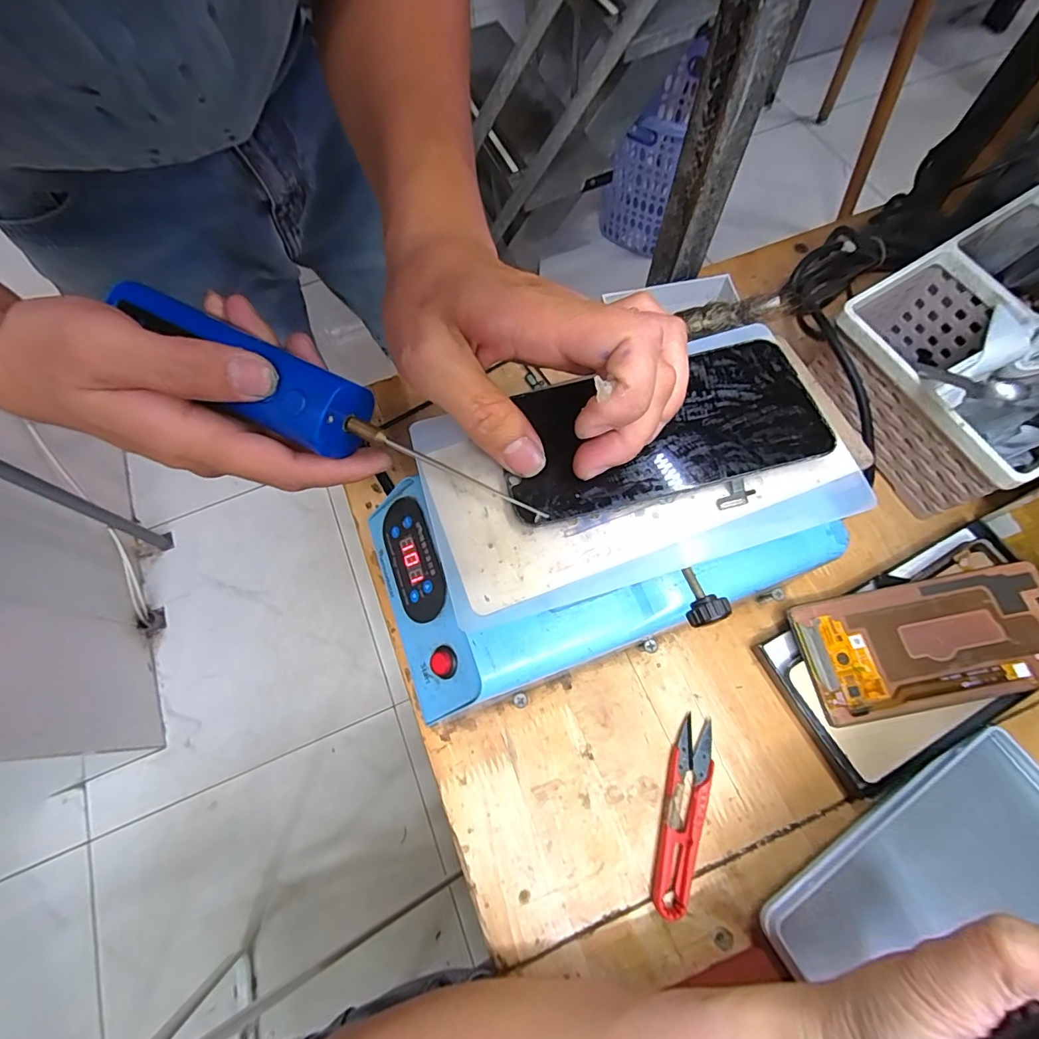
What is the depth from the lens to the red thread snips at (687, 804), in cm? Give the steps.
Opposite edges: (691, 713), (662, 917)
Physical size across the line of sight: about 11.8 cm
Apparent size = sqrt((691 - 662)^2 + (917 - 713)^2) = 206 px
Focal length: about 490 px
Distance from the camera = focal length * physical size / apparent size = 490 * 11.8 / 206 = 28.1 cm
